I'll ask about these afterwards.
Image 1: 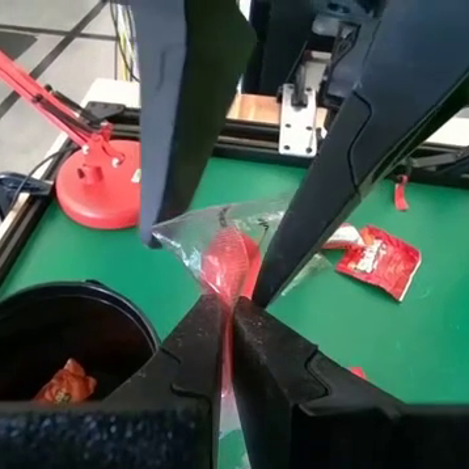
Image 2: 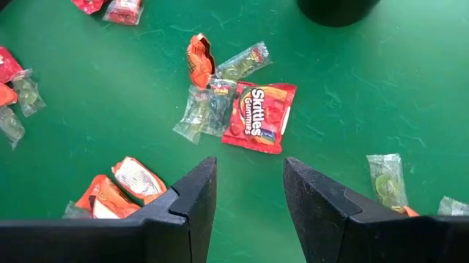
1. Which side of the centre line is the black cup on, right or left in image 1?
Left.
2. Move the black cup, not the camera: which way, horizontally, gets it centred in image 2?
Left.
